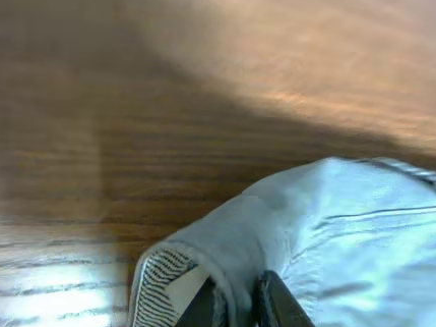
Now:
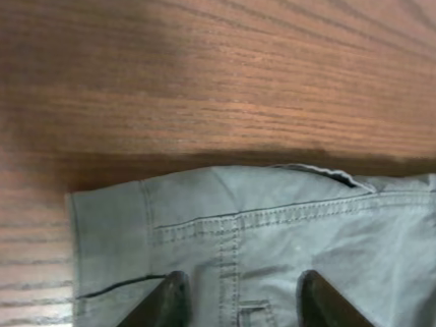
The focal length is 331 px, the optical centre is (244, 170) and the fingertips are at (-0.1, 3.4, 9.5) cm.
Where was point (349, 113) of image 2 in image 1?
[402, 108]
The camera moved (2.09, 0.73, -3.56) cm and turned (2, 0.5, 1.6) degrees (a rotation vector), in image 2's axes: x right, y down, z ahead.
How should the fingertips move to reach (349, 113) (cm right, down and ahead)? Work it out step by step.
In image 1: (402, 108)
Lens distortion: small
Without the rotation = (402, 108) rotated by (-2, -0.5, -1.6) degrees = (396, 116)
Disparity in x = 396 - 349 = 47 px
Pixels from centre = 396 - 244 = 152 px
Depth = (focal length * move right - pixels from centre * move ahead) / disparity = (331 * 2.09 - 152 * (-3.56)) / 47 = (691.79 - (-541.12)) / 47 = 1232.91 / 47 = 26.2 cm
Right of the camera = (x - centre x) * depth / focal length = (349 - 244) * 26.2 / 331 = 8.3 cm
Down from the camera = (y - centre y) * depth / focal length = (113 - 170) * 26.2 / 331 = -4.5 cm
From the fingertips = (right, down, depth) - fingertips = (8.3, -4.5, 26.2) - (-0.1, 3.4, 9.5) = (8.4, -7.9, 16.7) cm
Is that point where the fingertips would close? no
